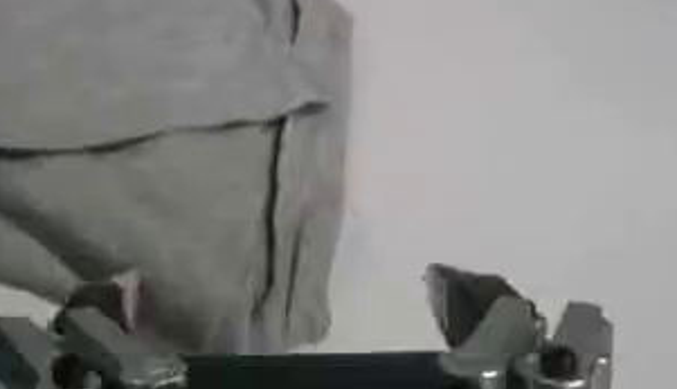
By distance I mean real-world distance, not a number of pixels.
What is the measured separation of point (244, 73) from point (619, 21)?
0.320 m

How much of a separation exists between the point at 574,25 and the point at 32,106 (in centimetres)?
36.9

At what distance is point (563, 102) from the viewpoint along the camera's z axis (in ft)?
1.465

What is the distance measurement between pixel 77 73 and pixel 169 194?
0.230ft

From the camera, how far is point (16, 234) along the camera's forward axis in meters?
0.256

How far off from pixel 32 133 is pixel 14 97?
0.020 metres

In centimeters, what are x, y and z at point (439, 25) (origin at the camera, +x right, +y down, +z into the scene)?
(6.0, -10.2, 44.9)

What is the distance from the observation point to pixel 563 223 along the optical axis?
37.7cm

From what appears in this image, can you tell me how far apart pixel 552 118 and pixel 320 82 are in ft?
0.472

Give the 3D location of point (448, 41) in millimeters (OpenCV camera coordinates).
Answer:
(64, -91, 443)

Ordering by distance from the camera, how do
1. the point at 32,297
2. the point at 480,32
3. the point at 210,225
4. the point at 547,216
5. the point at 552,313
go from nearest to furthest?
the point at 32,297 < the point at 210,225 < the point at 552,313 < the point at 547,216 < the point at 480,32

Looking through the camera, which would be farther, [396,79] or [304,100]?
[396,79]

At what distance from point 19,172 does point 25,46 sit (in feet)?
0.225

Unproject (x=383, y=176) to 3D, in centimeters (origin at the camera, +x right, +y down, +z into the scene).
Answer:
(2.0, -0.9, 34.8)

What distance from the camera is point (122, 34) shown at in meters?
0.335

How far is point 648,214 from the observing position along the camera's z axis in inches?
16.02

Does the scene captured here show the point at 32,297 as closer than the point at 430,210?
Yes

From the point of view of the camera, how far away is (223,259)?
283 mm

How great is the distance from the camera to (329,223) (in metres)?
0.316

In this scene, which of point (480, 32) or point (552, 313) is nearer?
point (552, 313)

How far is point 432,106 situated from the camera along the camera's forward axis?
1.299 feet

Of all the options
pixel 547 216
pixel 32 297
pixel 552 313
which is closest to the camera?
pixel 32 297

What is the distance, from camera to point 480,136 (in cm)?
39.5
